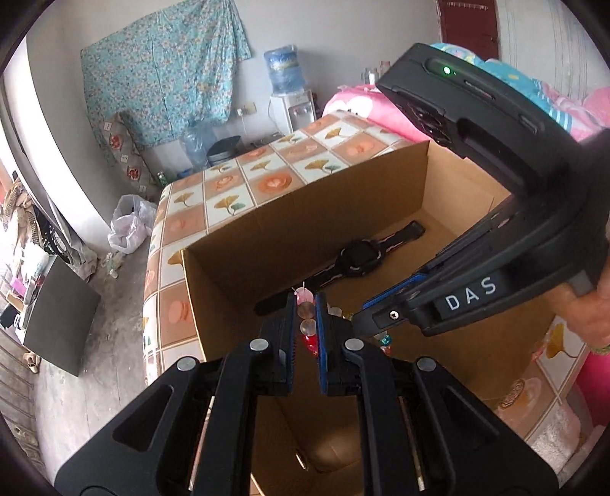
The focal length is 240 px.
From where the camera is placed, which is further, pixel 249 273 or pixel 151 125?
pixel 151 125

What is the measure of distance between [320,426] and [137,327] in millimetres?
1056

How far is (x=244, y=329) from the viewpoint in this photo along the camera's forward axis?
23.2 cm

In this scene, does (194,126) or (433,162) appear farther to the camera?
(194,126)

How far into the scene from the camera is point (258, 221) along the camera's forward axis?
207 mm

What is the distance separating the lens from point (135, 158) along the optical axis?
4.276 feet

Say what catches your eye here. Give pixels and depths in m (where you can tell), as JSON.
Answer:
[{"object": "pink bed", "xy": [366, 111], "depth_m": 0.561}, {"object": "dark cabinet", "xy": [57, 309]}, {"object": "white plastic bag", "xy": [130, 225], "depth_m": 1.161}]

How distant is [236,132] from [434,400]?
80.12 inches

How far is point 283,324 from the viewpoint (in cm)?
9.4

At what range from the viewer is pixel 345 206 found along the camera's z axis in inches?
9.71

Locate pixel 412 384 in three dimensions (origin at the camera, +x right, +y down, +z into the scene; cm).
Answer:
(3.5, 4.7, 6.1)

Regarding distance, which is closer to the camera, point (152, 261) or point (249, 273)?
point (249, 273)

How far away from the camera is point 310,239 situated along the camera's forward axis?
0.822 ft

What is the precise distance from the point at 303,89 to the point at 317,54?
1.432ft

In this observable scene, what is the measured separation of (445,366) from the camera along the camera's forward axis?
172 millimetres

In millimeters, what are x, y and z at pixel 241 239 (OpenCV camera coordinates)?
(-59, -4, 209)

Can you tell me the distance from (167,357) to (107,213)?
4.928 ft

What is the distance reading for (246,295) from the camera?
25.5cm
